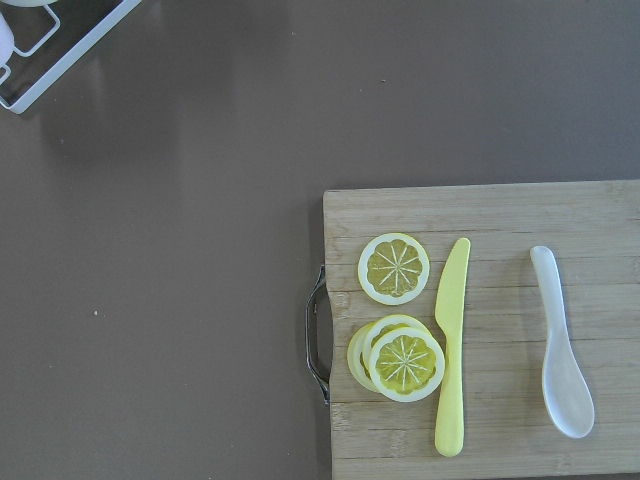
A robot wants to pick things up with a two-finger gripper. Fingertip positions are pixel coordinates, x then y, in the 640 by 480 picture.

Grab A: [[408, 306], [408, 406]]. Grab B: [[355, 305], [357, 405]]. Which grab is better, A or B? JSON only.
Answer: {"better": "A", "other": "slips"}

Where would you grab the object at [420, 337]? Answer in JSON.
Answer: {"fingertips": [[352, 396], [434, 319]]}

